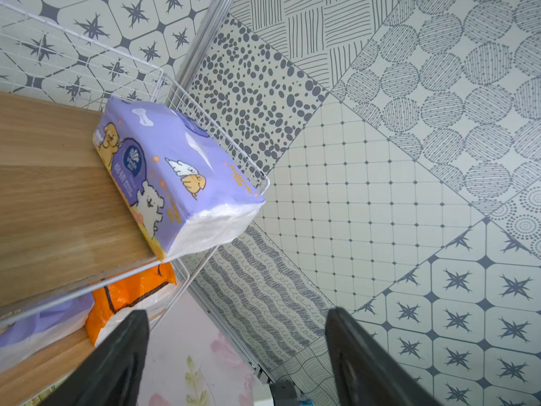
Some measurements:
Turning the photo upside down by flipping it top to bottom, on which side would the bright orange pack seen at (124,293) appear, right or left? -> Left
In the camera image, which side of the bright orange pack seen at (124,293), right or left, is the one nearer the gripper? -> Right
